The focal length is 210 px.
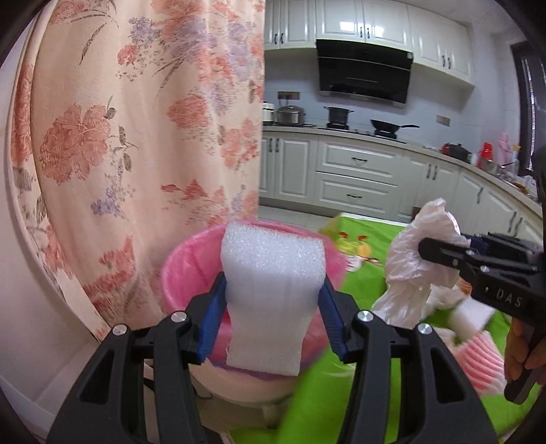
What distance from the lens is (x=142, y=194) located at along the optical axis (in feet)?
1.02

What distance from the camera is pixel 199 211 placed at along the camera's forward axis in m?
0.42

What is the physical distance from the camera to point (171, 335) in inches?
2.46

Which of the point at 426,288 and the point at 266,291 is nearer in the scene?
the point at 266,291

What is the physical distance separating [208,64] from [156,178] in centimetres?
26.1

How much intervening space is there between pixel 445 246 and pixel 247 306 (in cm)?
14.9

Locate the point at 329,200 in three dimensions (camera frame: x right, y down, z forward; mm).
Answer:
(516, -219, 1824)

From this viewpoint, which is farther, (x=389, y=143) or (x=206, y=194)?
(x=389, y=143)

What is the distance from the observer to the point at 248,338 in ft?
0.41

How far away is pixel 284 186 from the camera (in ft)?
6.33

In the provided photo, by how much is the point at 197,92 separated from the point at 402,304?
0.43 m

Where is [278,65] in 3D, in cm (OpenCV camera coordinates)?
(7.9, -179.5, 186.9)

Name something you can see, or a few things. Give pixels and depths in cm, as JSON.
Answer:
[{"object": "white foam sheet", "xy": [270, 273], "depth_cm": 10.2}, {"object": "pink bag", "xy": [184, 266], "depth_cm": 30.8}, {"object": "floral curtain", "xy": [137, 120], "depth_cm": 25.5}]

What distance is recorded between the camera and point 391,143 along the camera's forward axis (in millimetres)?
1400

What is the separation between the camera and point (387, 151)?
4.759 ft

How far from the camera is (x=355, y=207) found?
176.1 cm

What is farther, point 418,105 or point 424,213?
point 418,105

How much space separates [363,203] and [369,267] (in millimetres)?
1495
